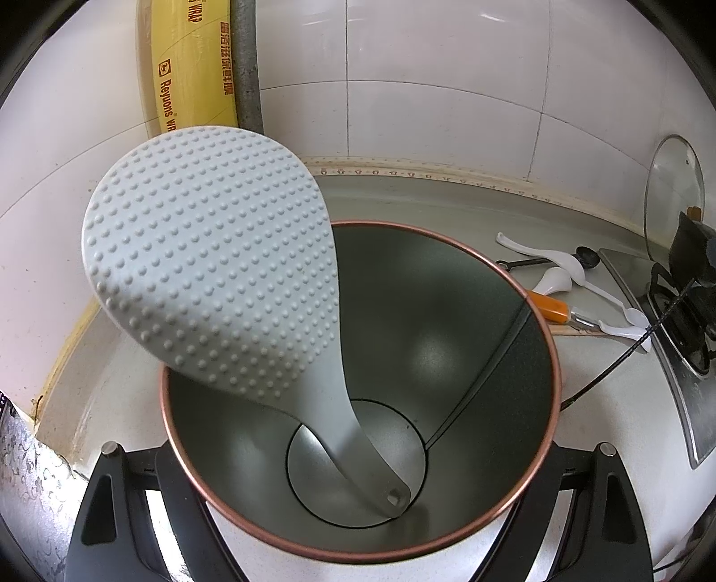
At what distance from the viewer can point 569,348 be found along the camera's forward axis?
20.8 centimetres

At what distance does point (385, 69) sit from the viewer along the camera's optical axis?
0.272 m

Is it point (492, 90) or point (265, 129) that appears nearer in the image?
point (492, 90)

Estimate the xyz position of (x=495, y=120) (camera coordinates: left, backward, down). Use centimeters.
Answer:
(-20.4, -29.9, -27.3)

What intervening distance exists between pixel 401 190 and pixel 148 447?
0.439 metres

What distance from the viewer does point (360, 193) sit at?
40.0 centimetres

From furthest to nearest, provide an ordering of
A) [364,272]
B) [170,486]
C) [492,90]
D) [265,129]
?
[265,129] → [492,90] → [364,272] → [170,486]

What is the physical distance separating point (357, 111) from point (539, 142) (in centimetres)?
28.7

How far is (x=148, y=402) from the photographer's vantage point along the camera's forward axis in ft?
0.560

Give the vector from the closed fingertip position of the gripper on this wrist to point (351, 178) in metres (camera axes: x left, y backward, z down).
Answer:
(0.008, -0.255, -0.228)

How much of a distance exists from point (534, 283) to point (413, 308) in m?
0.257

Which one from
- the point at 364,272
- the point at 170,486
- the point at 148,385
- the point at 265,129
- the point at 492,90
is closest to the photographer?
the point at 170,486

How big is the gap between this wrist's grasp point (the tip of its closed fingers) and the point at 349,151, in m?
0.362

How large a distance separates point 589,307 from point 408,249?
0.311 metres

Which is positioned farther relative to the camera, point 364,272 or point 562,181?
point 562,181

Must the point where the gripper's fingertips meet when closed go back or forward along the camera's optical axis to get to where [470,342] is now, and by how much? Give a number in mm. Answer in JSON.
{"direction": "back", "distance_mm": 37}

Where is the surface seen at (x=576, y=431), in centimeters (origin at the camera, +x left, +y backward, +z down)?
(-17.6, -15.1, 10.1)

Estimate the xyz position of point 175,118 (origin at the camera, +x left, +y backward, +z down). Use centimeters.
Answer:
(18.0, -18.0, -18.6)

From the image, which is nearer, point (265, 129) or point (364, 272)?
point (364, 272)

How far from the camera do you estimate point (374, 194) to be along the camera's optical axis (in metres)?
0.399

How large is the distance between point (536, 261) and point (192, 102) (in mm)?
426

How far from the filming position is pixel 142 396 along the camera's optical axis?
17.3cm

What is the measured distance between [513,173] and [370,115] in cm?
24.1

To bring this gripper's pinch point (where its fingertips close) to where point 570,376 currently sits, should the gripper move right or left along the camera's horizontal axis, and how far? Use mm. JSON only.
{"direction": "right", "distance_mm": 192}

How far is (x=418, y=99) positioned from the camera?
30.0cm

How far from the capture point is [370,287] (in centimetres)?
9.7

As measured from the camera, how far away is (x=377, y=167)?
1.231 ft
